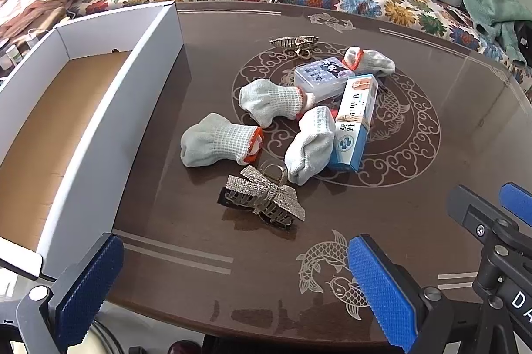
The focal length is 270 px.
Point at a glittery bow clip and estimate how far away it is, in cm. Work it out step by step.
Pixel: (256, 192)
Edges: (229, 175), (300, 204)
Size in the image = sqrt((300 - 229)^2 + (204 - 175)^2) = 77 px
Physical size ≈ 8.0 cm
Depth = focal length * physical size / size in the image = 270 * 8.0 / 77 = 28.1 cm
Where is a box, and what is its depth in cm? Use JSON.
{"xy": [353, 121], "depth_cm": 31.3}
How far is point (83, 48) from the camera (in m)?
0.523
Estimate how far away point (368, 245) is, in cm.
9.7
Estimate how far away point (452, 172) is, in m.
0.313
